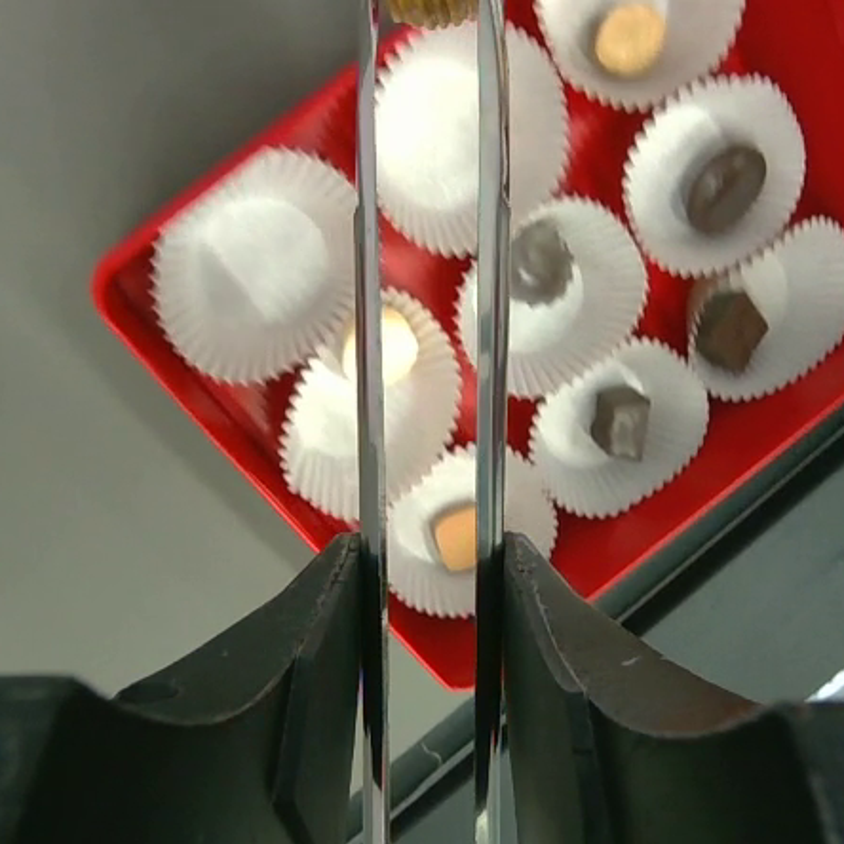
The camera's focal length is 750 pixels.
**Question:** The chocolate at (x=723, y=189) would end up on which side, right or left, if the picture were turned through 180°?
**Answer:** left

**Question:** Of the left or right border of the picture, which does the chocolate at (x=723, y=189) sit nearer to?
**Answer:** right

